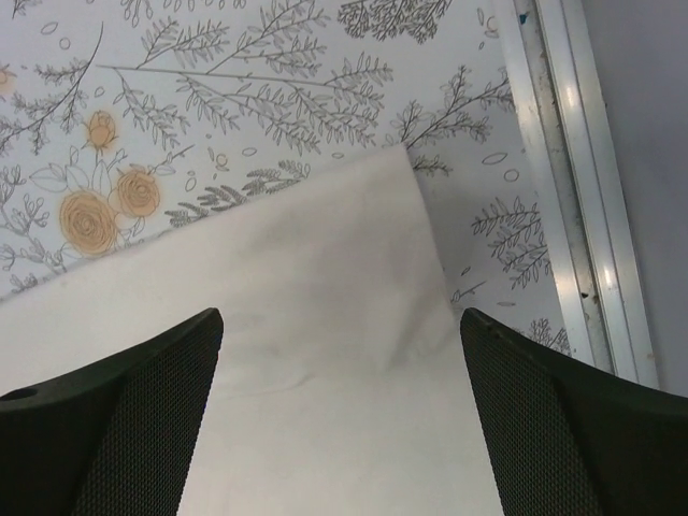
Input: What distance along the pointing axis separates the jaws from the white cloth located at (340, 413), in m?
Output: 0.010
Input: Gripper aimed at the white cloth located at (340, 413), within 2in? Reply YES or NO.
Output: NO
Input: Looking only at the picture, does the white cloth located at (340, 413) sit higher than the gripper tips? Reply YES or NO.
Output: NO
